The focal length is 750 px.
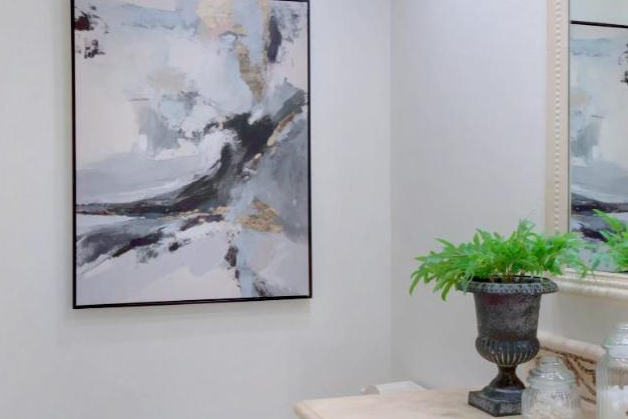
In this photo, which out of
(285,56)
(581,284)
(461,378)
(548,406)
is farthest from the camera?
(285,56)

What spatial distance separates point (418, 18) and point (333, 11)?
33 cm

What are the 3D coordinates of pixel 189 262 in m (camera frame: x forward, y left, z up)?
(2.49, 0.41, -0.18)

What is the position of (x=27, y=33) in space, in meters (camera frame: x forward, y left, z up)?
(2.40, 0.89, 0.54)

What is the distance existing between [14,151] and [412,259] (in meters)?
1.32

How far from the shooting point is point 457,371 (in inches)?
87.7

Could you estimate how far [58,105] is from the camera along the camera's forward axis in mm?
2427

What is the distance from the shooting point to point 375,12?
9.03ft

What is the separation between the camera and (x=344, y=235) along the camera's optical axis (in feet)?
8.81

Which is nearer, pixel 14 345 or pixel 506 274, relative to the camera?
pixel 506 274

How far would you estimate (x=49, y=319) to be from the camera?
2397 millimetres

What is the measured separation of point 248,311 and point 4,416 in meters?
0.83

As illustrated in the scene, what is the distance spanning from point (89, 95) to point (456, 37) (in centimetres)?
116

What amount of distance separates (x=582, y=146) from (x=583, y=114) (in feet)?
0.23

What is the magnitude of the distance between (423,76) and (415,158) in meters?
0.27

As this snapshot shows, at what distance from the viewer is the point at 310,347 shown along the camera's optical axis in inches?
104

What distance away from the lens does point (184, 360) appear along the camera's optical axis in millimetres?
2508

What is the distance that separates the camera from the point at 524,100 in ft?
6.25

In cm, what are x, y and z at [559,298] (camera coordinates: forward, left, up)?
(178, -59, -21)

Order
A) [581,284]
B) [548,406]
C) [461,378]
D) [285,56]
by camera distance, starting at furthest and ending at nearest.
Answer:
[285,56]
[461,378]
[581,284]
[548,406]

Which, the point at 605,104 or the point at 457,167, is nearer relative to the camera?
the point at 605,104

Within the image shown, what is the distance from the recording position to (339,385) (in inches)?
105

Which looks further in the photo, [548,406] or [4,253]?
[4,253]
